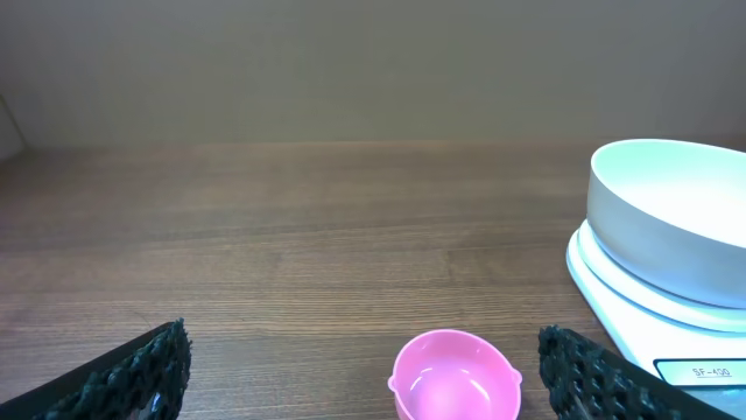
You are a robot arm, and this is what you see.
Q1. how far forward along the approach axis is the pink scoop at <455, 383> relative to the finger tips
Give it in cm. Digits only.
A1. 10.6

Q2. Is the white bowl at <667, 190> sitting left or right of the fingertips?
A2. right

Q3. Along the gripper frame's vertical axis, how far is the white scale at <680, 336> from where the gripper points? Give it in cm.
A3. 12.2 down

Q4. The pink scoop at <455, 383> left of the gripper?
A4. No.

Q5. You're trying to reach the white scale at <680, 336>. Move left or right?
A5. right

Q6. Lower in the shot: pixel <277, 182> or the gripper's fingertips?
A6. The gripper's fingertips.

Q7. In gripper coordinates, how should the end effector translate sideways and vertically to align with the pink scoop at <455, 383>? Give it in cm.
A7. 5.5 right / 14.3 down

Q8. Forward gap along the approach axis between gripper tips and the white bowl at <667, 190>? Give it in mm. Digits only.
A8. 246

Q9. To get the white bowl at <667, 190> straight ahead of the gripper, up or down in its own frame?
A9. down

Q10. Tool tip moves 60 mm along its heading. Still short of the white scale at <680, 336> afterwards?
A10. Yes.

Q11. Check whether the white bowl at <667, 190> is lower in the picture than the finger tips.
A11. No.

